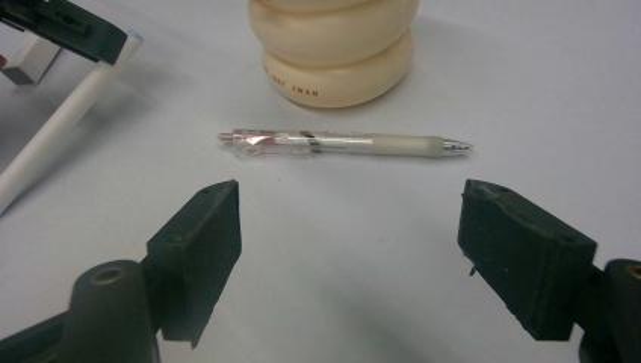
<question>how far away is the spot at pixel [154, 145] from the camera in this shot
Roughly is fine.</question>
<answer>Looks like 22 cm.</answer>
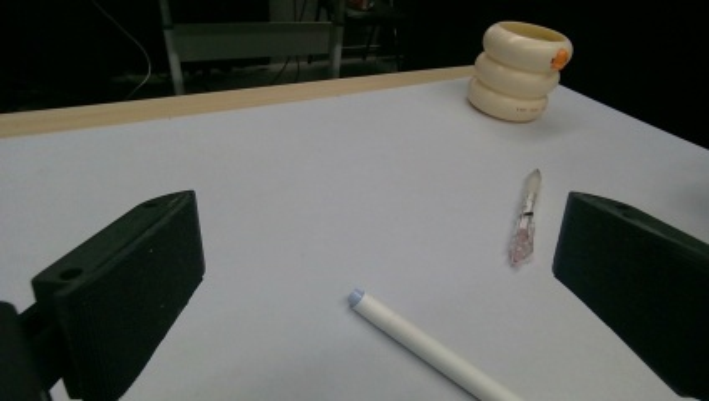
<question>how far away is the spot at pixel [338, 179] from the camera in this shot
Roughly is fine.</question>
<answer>Looks like 32 cm.</answer>
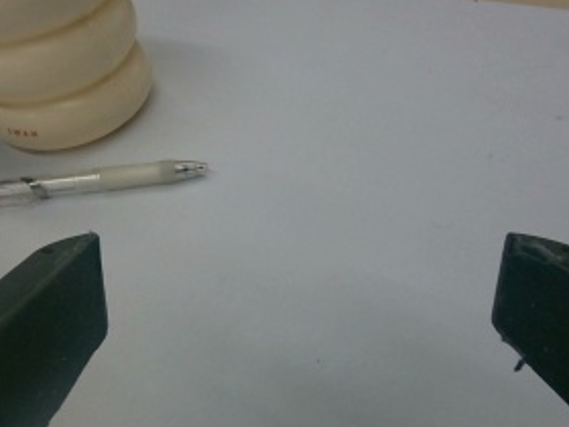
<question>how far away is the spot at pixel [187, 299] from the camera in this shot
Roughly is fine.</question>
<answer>Looks like 18 cm.</answer>
